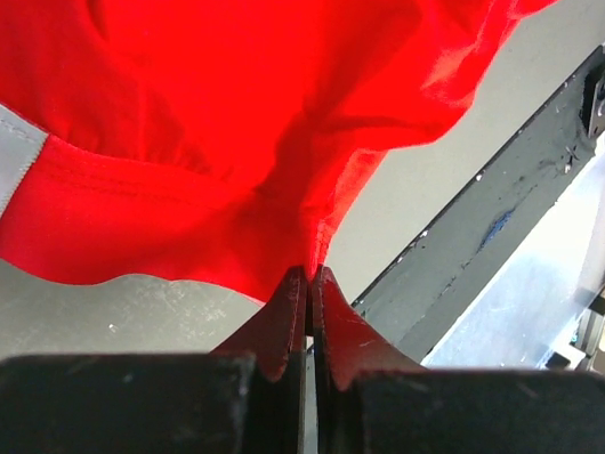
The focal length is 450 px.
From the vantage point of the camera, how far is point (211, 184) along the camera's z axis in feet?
0.433

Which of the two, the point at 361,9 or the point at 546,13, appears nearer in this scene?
the point at 361,9

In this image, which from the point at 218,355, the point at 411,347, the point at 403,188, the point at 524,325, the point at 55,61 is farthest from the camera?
the point at 524,325

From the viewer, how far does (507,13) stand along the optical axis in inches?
5.15

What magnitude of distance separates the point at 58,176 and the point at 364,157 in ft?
0.291

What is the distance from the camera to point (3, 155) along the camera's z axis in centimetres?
8.4

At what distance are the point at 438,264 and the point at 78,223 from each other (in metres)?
0.231

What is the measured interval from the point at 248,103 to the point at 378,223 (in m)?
0.117

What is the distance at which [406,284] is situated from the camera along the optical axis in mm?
271

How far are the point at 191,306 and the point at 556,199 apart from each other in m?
0.337

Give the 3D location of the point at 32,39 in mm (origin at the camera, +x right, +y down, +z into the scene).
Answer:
(-51, -36, 84)

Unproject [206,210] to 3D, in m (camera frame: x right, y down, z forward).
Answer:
(-0.029, -0.005, 0.135)

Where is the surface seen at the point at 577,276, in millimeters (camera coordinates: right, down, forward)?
(352, 64, 563)

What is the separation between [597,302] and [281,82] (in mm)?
750

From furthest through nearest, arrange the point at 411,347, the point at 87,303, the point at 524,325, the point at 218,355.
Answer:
the point at 524,325 → the point at 411,347 → the point at 87,303 → the point at 218,355

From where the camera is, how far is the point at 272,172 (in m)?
0.144

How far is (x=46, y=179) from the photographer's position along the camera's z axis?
9.4 cm

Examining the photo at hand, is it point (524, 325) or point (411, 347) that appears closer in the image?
point (411, 347)

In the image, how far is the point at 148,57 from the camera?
10.3cm

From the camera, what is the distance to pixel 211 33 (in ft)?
0.380

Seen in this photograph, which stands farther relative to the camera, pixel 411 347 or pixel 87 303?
pixel 411 347

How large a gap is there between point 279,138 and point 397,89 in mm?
39

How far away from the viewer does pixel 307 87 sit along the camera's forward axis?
13.7 cm
